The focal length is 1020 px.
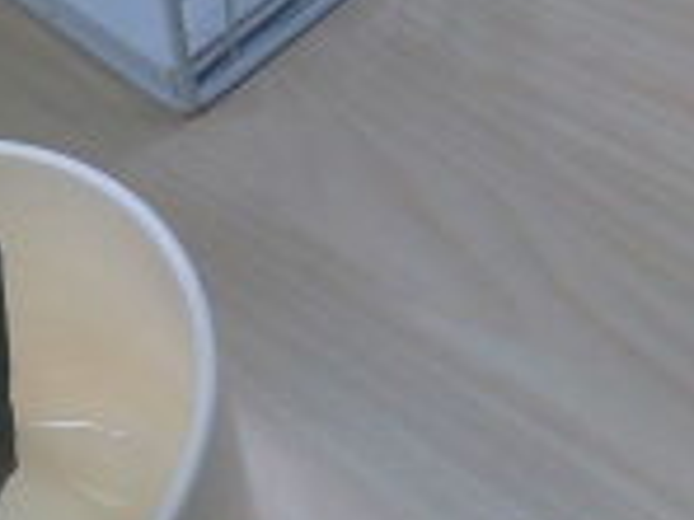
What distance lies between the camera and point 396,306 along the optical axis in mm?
239

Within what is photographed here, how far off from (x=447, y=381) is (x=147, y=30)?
0.121 m

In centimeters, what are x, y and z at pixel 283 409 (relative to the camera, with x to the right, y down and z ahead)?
(-1.4, 3.3, 22.5)

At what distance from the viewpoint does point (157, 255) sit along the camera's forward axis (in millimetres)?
144

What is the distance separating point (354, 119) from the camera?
26.9cm

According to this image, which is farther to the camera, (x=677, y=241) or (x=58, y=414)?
(x=677, y=241)

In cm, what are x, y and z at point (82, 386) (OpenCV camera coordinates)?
(-5.6, 2.7, 21.3)

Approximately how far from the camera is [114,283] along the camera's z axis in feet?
0.562

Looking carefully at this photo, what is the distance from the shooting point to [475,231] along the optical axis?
0.250 m

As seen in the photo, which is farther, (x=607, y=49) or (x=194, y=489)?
(x=607, y=49)

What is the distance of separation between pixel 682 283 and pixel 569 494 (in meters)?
0.060

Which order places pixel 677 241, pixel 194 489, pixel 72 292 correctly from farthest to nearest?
pixel 677 241 > pixel 72 292 > pixel 194 489

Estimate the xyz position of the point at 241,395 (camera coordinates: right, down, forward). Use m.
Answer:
(-0.024, 0.030, 0.226)

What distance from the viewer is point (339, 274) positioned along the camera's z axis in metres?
0.244

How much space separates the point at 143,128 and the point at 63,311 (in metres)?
0.091

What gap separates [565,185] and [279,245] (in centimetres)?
7.3

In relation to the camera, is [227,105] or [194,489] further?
[227,105]

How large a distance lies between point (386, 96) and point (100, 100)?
7.7 cm

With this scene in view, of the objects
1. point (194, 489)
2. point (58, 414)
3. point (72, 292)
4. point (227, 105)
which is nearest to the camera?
point (194, 489)

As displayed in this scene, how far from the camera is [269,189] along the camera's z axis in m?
0.257

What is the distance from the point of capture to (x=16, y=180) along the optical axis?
15.5 centimetres

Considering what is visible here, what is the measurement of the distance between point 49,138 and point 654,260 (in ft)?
0.511

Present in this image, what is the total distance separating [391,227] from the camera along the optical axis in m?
0.251
